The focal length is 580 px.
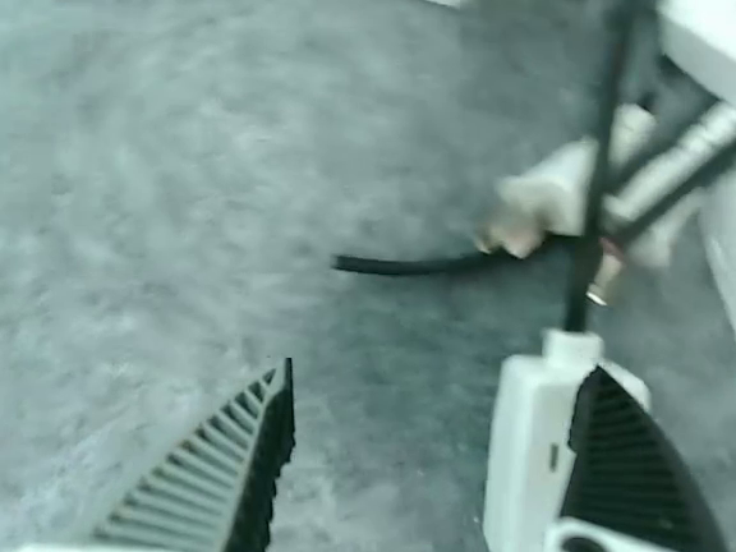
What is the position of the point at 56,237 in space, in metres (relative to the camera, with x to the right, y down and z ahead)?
(-0.071, -0.009, 0.131)

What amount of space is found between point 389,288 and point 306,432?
38 mm

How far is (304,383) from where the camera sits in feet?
0.44

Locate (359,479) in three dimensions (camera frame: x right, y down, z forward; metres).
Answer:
(-0.002, 0.047, 0.134)

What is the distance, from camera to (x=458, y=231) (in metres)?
0.14

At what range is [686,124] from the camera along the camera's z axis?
5.60 inches

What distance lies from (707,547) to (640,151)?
9.2 centimetres

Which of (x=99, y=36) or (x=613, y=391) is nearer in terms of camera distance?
(x=613, y=391)

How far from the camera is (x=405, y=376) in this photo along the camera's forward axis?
0.14 meters

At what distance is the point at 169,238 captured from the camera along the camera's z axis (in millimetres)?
132

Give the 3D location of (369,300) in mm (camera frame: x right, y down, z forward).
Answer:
(0, 6, 135)

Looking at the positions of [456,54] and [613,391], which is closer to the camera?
[613,391]

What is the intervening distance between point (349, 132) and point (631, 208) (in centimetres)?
6.4

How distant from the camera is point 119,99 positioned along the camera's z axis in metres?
0.13

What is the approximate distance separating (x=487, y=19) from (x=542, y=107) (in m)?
0.02

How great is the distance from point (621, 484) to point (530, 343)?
54mm

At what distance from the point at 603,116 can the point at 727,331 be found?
0.06 m

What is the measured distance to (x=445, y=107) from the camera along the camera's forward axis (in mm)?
137

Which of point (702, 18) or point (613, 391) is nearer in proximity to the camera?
point (613, 391)

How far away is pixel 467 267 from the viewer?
13.4 cm

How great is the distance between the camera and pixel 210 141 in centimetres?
13.3
